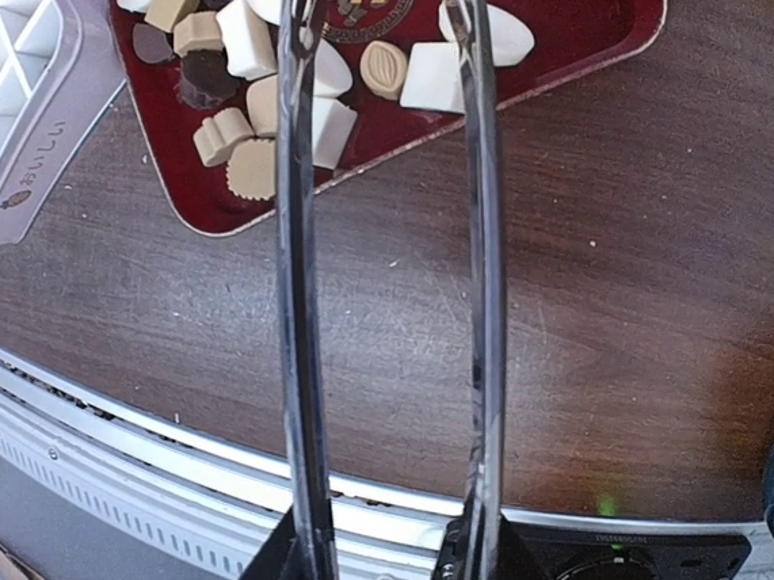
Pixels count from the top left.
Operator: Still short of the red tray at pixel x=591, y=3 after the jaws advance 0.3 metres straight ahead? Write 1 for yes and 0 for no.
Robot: 0
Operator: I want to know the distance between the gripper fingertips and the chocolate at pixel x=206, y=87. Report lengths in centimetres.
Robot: ~18.1 centimetres
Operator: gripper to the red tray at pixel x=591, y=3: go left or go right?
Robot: right
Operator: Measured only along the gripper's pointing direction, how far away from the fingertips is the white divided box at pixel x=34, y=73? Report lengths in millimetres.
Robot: ~141 millimetres
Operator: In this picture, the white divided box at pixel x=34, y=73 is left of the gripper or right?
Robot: left
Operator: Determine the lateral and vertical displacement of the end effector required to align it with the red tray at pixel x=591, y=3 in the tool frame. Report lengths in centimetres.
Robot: right by 8.7 centimetres; up by 12.8 centimetres
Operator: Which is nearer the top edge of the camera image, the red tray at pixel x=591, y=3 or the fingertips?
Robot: the red tray at pixel x=591, y=3
